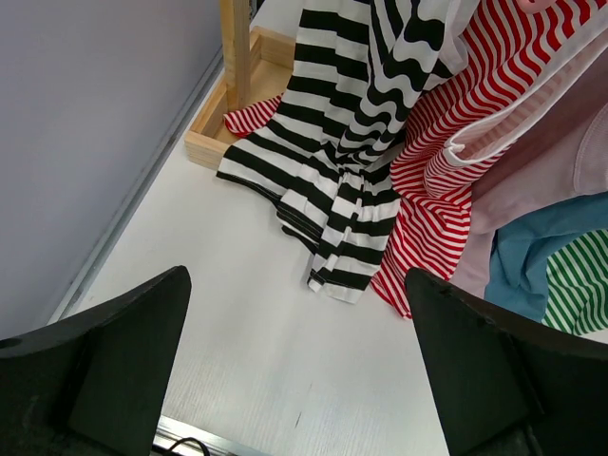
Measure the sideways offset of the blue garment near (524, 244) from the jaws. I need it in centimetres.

25 centimeters to the right

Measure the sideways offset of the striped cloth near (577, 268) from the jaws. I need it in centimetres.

32 centimeters to the right

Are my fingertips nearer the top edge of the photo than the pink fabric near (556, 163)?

no

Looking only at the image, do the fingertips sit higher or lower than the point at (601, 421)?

higher

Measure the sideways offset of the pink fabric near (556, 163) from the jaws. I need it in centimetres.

21 centimeters to the right

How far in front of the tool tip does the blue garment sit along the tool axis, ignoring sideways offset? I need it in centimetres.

18 centimeters

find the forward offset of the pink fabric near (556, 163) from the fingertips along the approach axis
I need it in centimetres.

16 centimeters

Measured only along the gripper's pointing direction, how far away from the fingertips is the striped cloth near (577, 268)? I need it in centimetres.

17 centimeters

